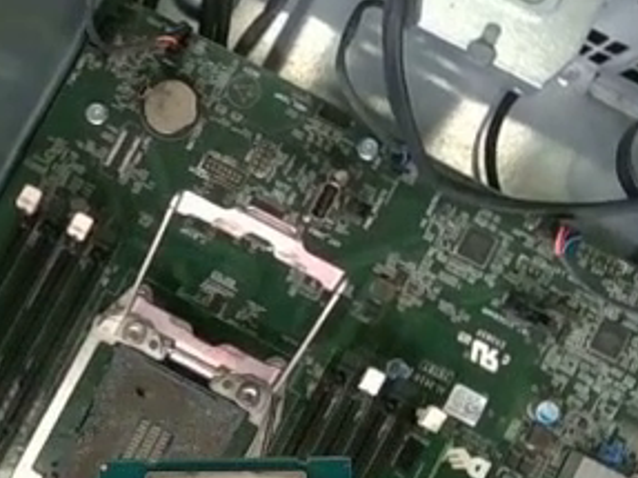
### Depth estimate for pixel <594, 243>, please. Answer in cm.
35.1 centimetres.

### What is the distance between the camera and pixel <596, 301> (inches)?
13.4 inches.

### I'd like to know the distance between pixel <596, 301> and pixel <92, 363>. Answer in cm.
18.5 centimetres.

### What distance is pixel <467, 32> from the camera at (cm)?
25.5 centimetres.

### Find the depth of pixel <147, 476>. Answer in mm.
154 millimetres.

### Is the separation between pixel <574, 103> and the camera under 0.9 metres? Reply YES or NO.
YES.

